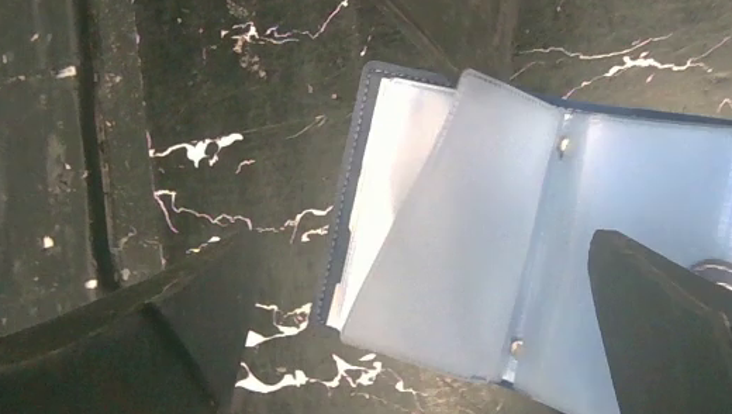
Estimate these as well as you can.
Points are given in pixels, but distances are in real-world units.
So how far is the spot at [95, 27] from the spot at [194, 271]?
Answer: 21 cm
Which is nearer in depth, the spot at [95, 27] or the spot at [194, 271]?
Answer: the spot at [194, 271]
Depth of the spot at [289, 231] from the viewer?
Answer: 25 cm
